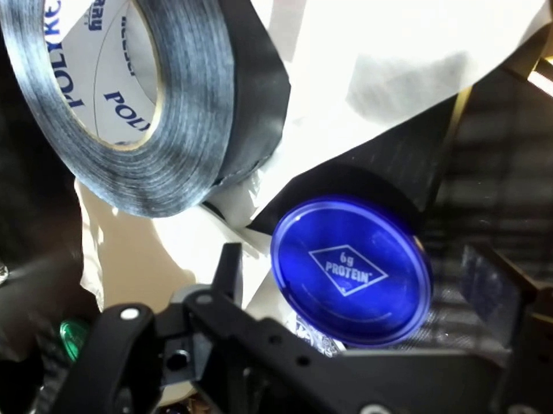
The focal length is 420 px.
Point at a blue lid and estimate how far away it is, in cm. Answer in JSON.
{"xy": [351, 265], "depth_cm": 22.4}
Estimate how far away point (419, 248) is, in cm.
20.4
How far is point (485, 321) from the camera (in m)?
0.14
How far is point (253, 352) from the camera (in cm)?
8.7
